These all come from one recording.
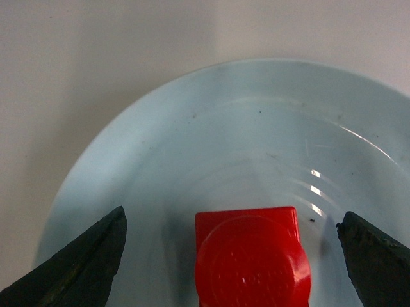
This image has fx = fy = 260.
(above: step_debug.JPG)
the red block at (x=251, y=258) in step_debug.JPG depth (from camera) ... 6.8 cm
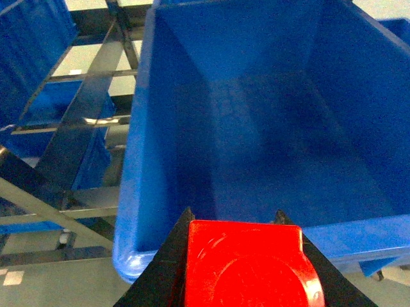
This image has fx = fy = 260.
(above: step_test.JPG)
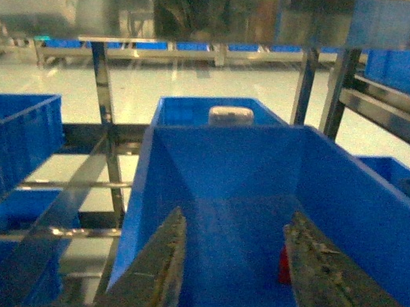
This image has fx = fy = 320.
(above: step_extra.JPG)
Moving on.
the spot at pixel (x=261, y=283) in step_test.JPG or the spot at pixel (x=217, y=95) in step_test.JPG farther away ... the spot at pixel (x=217, y=95) in step_test.JPG
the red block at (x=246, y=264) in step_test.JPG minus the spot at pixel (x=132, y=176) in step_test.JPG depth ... -16.0 cm
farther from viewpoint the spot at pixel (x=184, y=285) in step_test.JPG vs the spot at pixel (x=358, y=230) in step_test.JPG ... the spot at pixel (x=358, y=230) in step_test.JPG
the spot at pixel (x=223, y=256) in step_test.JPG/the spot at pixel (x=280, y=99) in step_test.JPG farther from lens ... the spot at pixel (x=280, y=99) in step_test.JPG
